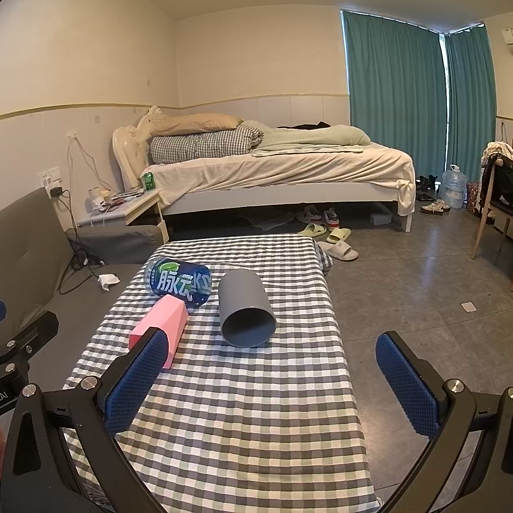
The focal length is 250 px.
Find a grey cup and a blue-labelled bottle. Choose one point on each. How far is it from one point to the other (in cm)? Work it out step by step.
Grey cup: pixel (247, 319), depth ≈ 34.2 cm
Blue-labelled bottle: pixel (188, 281), depth ≈ 36.7 cm
Difference across the image ≈ 10.6 cm
Depth difference = 36.7 - 34.2 = 2.5 cm
Total distance = sqrt(difference across the image^2 + depth difference^2) = sqrt(10.6^2 + 2.5^2) = 10.9 cm
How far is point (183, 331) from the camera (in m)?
0.349
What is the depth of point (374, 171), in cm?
152.0
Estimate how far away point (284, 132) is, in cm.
202.4
